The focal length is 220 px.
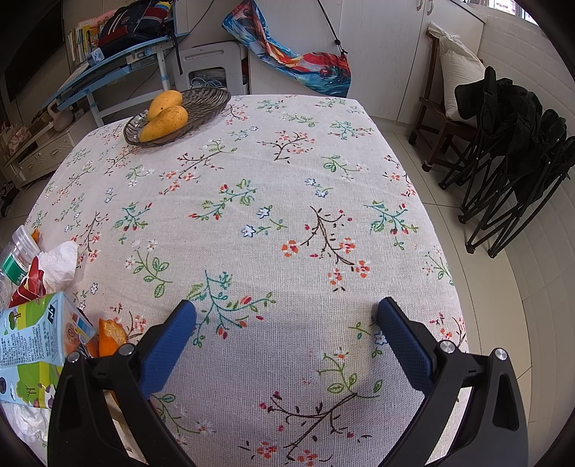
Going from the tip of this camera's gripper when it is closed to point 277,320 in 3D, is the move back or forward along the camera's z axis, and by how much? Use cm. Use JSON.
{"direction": "back", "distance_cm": 2.2}

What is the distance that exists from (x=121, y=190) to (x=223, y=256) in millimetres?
139

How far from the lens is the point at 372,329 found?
0.337 feet

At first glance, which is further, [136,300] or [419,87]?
[419,87]

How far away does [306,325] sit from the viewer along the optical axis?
4.15 inches

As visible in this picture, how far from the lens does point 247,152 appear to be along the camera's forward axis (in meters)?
0.187

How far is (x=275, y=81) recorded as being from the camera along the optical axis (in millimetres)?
831

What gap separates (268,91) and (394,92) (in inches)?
25.22

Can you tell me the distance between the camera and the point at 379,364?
9.2cm

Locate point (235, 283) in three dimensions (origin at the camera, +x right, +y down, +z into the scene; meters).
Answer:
(-0.029, 0.024, 0.119)

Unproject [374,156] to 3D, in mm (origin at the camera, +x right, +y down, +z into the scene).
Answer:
(82, -79, 186)

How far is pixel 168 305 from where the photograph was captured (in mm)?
110

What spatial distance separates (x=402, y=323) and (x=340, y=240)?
6.6cm

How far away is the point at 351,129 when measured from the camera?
213 mm

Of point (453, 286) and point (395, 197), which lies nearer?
point (453, 286)

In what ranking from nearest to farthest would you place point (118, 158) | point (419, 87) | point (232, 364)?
point (232, 364), point (118, 158), point (419, 87)

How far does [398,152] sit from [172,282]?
1147mm

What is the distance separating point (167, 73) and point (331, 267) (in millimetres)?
1270

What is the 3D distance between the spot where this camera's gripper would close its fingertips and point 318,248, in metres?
0.037

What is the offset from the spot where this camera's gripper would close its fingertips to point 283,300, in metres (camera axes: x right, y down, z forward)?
(-0.003, -0.005, -0.016)

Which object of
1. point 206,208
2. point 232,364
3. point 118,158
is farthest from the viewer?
point 118,158

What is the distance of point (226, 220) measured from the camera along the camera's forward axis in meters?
0.144

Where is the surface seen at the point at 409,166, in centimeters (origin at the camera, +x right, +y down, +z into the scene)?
(58.3, -35.5, 89.5)

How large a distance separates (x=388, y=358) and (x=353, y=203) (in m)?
0.105

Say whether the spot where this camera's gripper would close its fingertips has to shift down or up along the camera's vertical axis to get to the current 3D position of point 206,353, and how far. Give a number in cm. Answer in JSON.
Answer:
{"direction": "down", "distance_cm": 2.1}

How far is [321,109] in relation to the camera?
0.792ft

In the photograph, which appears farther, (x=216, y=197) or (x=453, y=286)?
(x=216, y=197)
